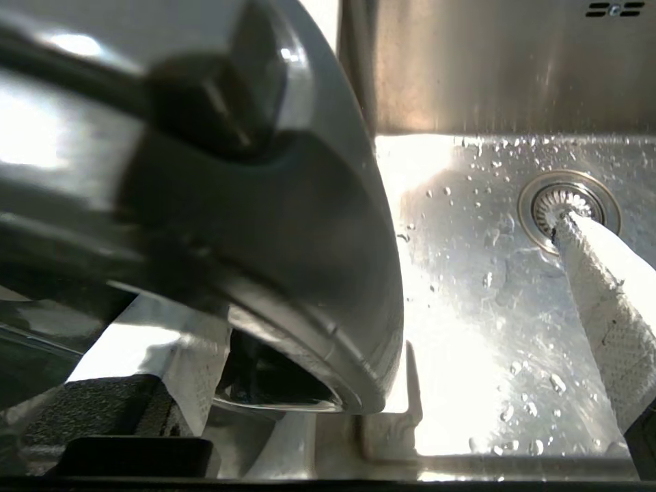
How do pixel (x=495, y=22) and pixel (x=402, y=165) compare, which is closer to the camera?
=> Pixel (x=495, y=22).
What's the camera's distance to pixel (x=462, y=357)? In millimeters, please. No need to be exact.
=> I'd say 451 millimetres.
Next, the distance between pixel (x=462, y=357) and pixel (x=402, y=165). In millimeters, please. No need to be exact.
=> They're about 240 millimetres apart.
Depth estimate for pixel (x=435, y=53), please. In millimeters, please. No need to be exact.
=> I'd say 444 millimetres.
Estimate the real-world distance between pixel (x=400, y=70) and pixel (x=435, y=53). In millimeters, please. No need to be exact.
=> The distance is about 42 millimetres.
